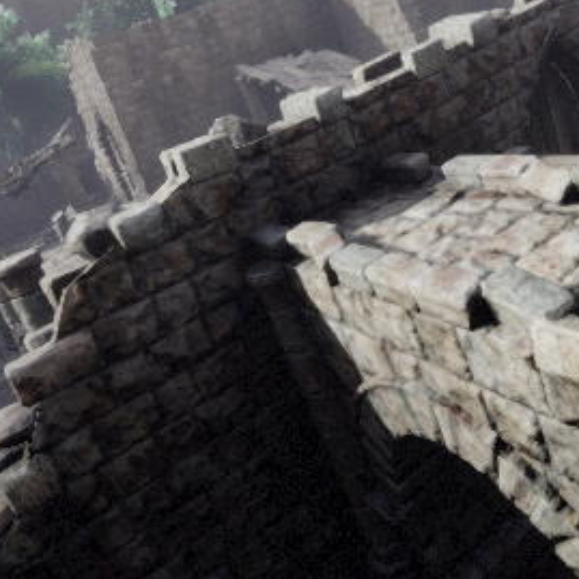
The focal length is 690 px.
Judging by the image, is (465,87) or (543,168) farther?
(465,87)

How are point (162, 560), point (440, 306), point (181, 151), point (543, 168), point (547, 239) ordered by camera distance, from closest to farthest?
point (440, 306) < point (547, 239) < point (543, 168) < point (181, 151) < point (162, 560)

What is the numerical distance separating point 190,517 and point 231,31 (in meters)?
23.5

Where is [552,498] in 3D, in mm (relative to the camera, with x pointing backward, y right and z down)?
(-4424, 1700, 1319)

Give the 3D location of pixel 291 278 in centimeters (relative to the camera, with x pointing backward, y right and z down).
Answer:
(-681, 6, -14)

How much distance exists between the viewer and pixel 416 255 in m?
5.69

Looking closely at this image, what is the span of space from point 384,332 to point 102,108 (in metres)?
24.9

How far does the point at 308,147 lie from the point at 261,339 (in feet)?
6.86

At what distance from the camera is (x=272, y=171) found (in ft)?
23.7

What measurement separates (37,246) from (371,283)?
1057 inches

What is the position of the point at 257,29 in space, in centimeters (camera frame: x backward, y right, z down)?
(-2767, -127, -1079)

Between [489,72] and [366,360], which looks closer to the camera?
[366,360]

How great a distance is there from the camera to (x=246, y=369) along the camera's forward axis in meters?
7.45

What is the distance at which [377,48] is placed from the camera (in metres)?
27.3

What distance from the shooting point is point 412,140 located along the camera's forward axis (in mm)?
7983

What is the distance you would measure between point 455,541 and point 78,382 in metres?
4.37

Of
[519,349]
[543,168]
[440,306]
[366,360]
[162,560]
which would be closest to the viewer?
[519,349]

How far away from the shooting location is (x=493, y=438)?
4.74 metres

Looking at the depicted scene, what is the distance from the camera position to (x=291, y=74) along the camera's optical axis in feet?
78.7

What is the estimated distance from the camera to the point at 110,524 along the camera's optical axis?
23.1 feet

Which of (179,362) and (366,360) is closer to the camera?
(366,360)

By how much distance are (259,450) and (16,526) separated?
229cm

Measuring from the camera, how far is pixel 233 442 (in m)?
7.52
